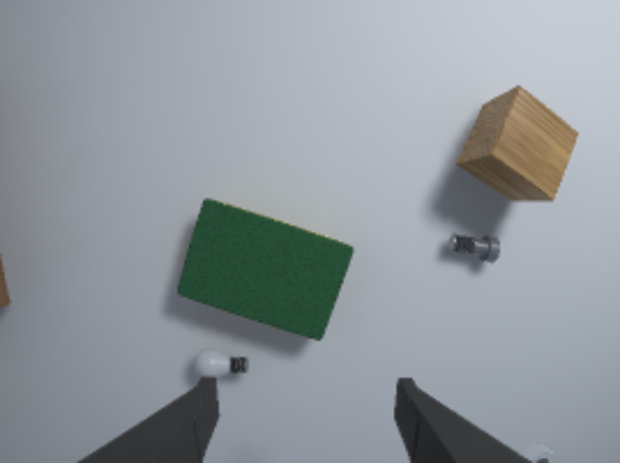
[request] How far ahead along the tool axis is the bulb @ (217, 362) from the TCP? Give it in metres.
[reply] 0.094 metres along the approach axis.
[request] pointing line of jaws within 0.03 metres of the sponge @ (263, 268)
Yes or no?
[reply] no
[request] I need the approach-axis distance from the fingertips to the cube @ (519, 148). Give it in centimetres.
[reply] Approximately 7.0 centimetres.
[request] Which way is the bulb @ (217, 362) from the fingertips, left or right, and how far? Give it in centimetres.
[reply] About 5.9 centimetres to the left.
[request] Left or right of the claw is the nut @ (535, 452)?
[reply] My answer: right.
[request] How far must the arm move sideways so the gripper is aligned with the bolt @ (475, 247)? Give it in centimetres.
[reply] Should be 11.4 centimetres to the right.
